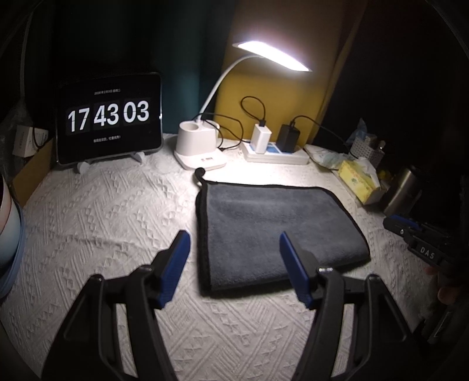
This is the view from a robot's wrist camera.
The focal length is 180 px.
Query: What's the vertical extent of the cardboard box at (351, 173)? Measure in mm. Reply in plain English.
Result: I'd say 77 mm.
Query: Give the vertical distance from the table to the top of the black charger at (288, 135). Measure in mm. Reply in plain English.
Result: Its top is 92 mm up.
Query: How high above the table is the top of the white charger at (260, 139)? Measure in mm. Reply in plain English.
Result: Its top is 79 mm up.
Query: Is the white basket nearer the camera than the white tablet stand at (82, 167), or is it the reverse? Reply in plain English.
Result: The white tablet stand is closer.
